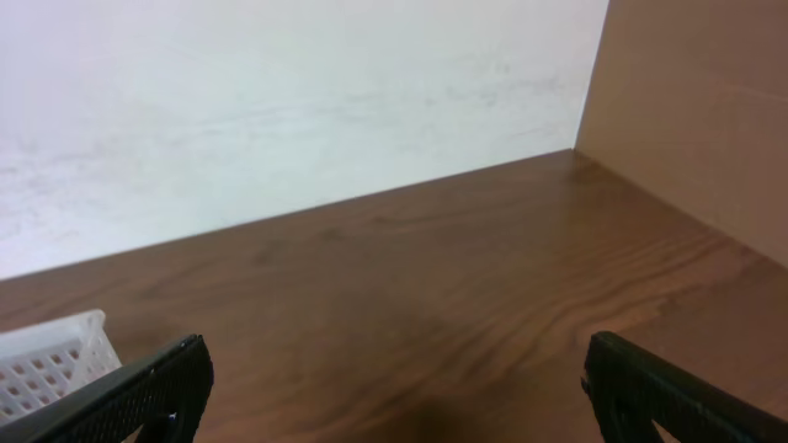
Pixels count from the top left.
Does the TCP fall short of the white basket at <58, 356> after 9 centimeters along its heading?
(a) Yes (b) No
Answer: a
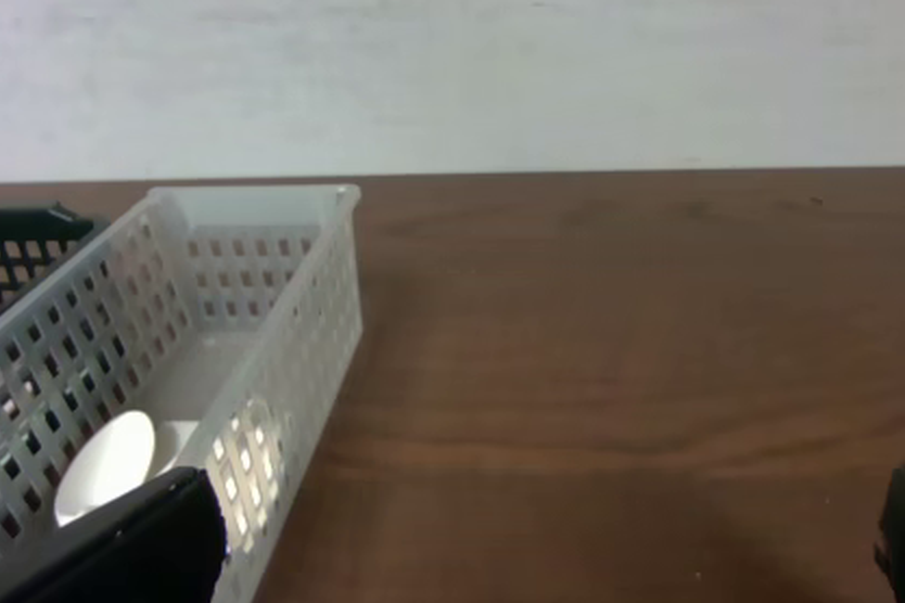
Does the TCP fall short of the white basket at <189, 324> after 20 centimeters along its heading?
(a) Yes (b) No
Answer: a
